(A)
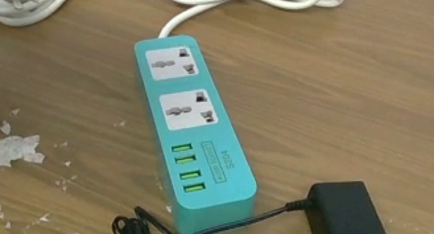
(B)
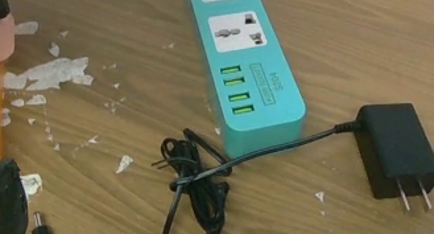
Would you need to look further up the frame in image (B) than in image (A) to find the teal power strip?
yes

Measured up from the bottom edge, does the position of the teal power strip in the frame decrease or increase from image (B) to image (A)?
decrease

